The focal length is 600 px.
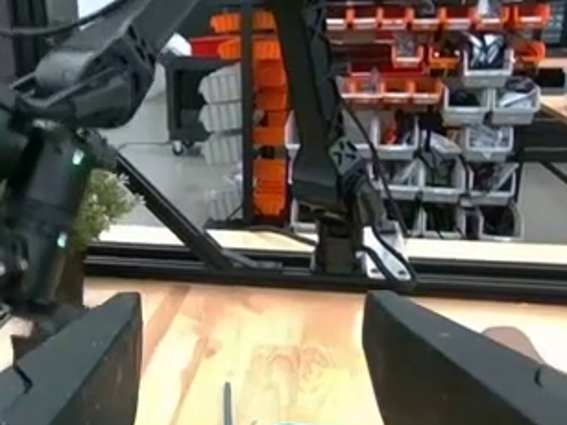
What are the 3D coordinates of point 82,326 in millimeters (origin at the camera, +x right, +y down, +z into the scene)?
(-29, 17, 84)

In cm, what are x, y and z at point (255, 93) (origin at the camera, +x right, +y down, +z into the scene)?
(-13.0, -52.1, 261.9)

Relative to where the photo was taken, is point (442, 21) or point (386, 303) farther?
point (442, 21)

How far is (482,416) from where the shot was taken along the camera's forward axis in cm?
7.4

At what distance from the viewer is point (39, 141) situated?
0.38 meters

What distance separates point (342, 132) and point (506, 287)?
0.25m

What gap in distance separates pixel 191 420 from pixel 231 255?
0.930 ft

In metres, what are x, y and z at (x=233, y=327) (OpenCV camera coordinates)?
(-0.055, 0.123, 0.639)

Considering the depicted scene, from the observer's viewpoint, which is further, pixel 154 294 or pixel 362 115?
pixel 362 115

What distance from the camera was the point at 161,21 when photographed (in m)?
0.44

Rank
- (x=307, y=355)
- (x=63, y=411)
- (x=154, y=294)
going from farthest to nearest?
(x=154, y=294) → (x=307, y=355) → (x=63, y=411)

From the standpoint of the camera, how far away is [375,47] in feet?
7.25

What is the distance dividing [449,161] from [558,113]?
1.244 feet

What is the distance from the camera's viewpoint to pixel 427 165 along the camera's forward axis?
7.650ft

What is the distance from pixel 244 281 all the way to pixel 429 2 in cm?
167.4

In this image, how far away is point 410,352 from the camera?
0.09 metres

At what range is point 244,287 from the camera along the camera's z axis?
0.73 metres

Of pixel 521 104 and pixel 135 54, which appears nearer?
pixel 135 54

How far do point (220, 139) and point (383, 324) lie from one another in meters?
2.73

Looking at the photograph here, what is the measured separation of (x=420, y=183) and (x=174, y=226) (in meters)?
1.72

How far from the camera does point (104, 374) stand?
0.247ft

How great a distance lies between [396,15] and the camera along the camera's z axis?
2.14 meters

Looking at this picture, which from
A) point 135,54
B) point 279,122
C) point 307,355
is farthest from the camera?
point 279,122
